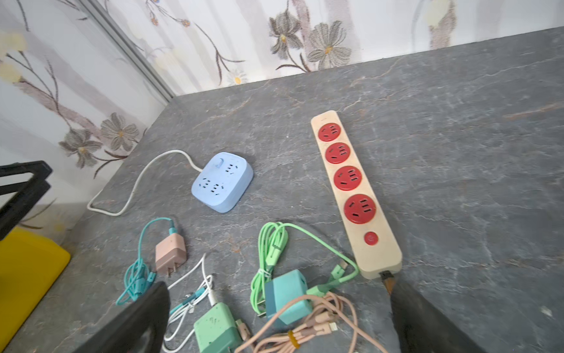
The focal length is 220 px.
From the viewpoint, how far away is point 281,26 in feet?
1.633

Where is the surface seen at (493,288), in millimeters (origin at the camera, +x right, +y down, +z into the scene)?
(198, 98, 213)

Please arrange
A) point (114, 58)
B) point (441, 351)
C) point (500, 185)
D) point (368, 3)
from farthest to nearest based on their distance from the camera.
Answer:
point (114, 58) > point (368, 3) > point (500, 185) > point (441, 351)

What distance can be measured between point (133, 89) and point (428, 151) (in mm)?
832

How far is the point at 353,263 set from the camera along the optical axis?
0.263 m

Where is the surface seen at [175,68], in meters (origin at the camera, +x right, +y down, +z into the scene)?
(-0.349, -0.331, 0.699)

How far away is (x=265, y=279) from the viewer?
0.940 feet

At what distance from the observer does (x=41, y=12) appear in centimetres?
51.2

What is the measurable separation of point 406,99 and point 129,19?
754mm

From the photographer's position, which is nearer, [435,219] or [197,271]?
[435,219]

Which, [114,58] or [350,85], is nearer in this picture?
[350,85]

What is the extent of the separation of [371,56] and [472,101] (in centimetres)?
22.8

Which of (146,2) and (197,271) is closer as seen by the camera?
(197,271)

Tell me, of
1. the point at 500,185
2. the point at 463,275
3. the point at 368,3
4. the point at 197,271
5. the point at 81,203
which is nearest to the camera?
the point at 463,275

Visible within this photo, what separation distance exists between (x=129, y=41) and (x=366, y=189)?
81.0 centimetres

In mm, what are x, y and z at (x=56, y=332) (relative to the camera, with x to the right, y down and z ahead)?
(-401, 257, 386)

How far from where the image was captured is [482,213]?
248 millimetres

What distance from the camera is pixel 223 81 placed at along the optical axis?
0.679 m

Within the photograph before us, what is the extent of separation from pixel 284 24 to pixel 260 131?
0.777 ft

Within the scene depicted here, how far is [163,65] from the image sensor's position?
2.309 feet

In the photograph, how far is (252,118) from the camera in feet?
1.717

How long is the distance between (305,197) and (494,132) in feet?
0.852

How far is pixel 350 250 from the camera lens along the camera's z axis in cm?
27.9
